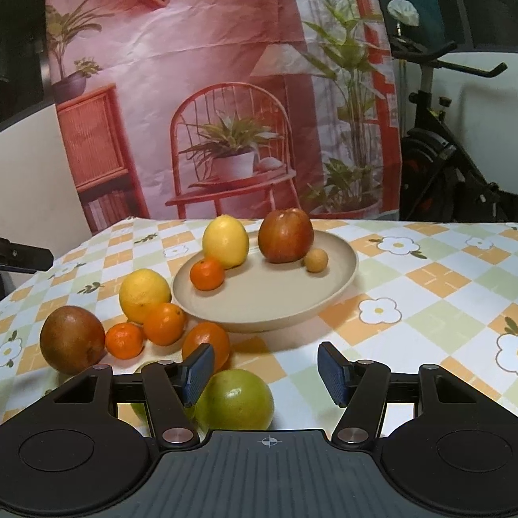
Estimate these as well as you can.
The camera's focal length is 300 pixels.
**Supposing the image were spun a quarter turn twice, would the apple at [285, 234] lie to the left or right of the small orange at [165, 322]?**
Left.

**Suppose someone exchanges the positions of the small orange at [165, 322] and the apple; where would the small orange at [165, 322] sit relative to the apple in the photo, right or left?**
Right.

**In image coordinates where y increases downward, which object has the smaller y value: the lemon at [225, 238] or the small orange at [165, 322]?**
The lemon.

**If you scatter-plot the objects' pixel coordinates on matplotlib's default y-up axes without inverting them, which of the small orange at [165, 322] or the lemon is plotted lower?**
The lemon.

